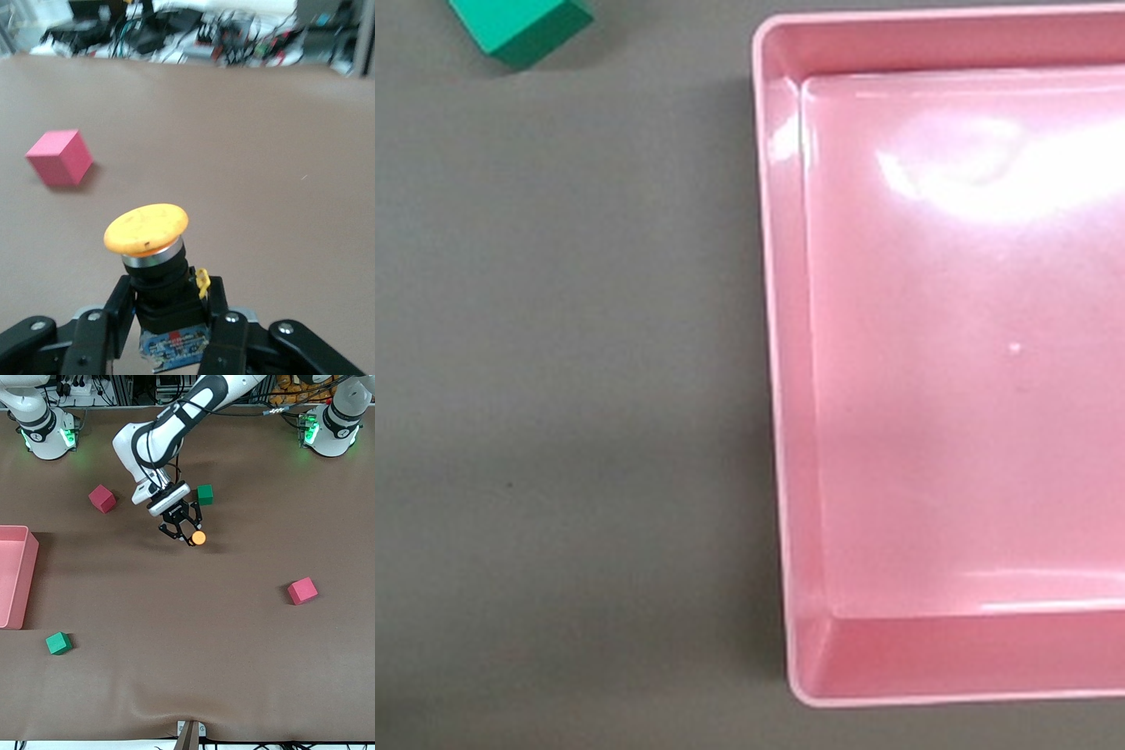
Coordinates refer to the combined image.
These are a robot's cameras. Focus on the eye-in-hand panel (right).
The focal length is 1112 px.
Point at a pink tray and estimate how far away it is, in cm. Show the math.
Position in the image: (785, 345)
Opposite edges: (1026, 10), (1050, 696)
Size in pixels = √((1050 − 1026)² + (696 − 10)²) = 686 px
Physical size ≈ 32.6 cm
Depth = focal length × physical size ÷ size in pixels = 1112 × 32.6 ÷ 686 = 52.8 cm
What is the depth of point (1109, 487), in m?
0.62
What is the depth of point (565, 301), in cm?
60.5
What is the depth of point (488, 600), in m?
0.64
